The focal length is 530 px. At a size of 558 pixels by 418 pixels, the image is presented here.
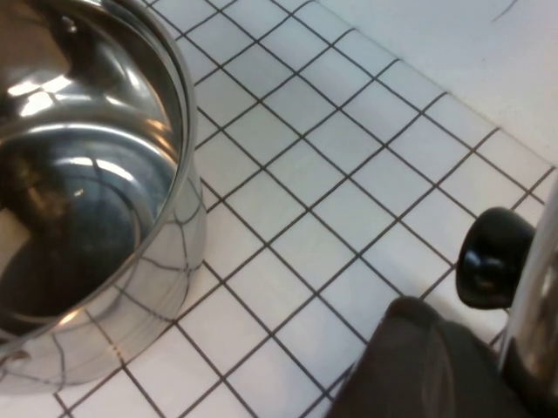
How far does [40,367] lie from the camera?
0.823 feet

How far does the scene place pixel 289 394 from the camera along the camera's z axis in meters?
0.32

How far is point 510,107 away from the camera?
39.0cm

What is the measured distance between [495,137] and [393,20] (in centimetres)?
12.1

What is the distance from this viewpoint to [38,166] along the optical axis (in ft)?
1.28

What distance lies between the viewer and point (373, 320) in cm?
34.4

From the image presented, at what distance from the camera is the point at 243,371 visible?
0.33m

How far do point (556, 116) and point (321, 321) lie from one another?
0.708 feet

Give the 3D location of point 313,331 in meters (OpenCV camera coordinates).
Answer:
(0.023, 0.072, 0.341)

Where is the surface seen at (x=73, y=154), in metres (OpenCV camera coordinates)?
(-0.151, -0.049, 0.395)

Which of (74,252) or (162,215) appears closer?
(162,215)

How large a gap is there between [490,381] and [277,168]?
0.32 m

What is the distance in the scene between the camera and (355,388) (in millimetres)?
301

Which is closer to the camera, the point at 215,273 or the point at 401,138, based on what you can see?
the point at 215,273

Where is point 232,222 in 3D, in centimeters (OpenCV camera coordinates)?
(-3.2, 0.1, 37.7)

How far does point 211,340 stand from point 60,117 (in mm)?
199

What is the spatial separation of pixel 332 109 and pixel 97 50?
17.8 centimetres

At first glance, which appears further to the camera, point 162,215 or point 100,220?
point 100,220

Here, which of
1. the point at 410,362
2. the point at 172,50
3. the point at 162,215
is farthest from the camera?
the point at 410,362

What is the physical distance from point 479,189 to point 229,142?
0.19 meters

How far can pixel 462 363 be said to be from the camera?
9.4 centimetres

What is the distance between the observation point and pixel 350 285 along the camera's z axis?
35.5 centimetres

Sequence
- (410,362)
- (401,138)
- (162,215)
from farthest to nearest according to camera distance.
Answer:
(401,138) > (410,362) > (162,215)
